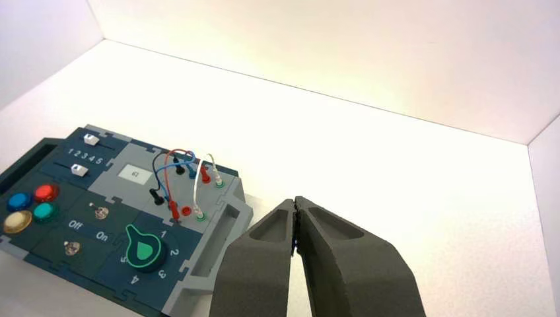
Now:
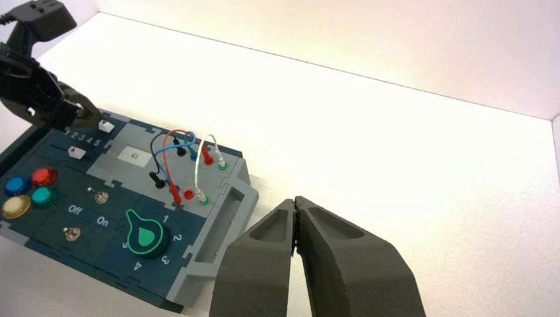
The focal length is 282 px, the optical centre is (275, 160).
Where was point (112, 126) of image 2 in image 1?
[114, 145]
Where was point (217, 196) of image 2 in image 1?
[214, 212]
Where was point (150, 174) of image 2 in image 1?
[151, 190]
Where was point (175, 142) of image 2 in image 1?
[175, 161]
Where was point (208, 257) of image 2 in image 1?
[203, 272]
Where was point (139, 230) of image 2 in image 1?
[137, 245]
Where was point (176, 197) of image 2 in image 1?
[174, 213]
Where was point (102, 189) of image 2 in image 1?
[102, 205]
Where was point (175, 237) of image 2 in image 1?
[172, 252]
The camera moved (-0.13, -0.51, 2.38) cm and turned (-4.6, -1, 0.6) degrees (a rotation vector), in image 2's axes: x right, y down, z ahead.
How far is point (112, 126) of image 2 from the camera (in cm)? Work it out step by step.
Match in image 1: (114, 145)
Lens distortion: small
Without the rotation = (114, 145) rotated by (4.6, 1, -0.6) degrees = (119, 124)
Parallax in x = 119 − 112 = 7 px, too small to triangulate
Estimated depth ≈ 44.0 cm
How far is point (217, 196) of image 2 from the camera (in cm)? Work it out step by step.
Match in image 1: (214, 212)
Lens distortion: small
Without the rotation = (214, 212) rotated by (4.6, 1, -0.6) degrees = (220, 189)
Parallax in y = 189 − 196 = -7 px, too small to triangulate
Estimated depth ≈ 37.5 cm
